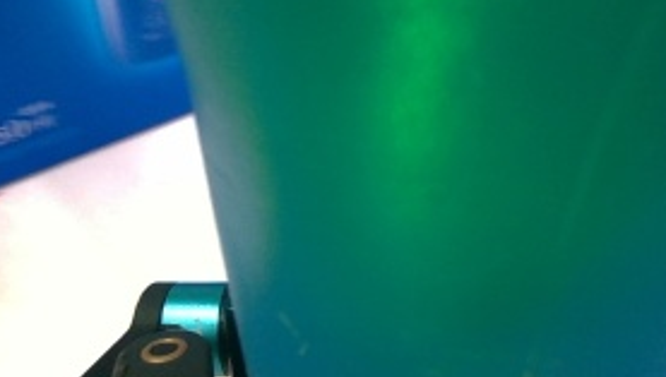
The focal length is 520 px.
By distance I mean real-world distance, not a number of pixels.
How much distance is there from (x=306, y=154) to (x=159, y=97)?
1.058 feet

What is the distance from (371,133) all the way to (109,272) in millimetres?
240

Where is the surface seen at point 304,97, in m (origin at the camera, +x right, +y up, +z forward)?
(-0.002, 0.007, 0.043)

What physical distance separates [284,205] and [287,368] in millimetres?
23

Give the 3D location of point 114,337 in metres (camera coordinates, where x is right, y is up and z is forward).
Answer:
(-0.092, -0.063, 0.221)

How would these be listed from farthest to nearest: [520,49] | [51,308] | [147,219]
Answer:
1. [147,219]
2. [51,308]
3. [520,49]

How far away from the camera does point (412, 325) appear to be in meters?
0.050

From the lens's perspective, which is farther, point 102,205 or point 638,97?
point 102,205

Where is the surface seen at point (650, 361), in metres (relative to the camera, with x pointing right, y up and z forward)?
(0.033, -0.018, 0.051)

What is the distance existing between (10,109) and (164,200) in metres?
0.091

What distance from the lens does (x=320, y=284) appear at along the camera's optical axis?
52 mm

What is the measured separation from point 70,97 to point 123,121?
35 mm

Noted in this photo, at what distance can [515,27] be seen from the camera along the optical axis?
0.036 meters

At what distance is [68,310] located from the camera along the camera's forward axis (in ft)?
0.765

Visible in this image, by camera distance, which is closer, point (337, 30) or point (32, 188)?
point (337, 30)

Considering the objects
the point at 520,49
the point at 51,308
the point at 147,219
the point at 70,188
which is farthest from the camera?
the point at 70,188

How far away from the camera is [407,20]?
3.7cm

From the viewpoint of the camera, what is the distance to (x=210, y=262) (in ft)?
0.842

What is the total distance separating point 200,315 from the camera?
91mm

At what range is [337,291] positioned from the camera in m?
0.051

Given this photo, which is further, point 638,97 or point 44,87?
point 44,87

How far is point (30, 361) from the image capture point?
21.2 centimetres

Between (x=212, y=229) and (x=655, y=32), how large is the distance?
258 millimetres
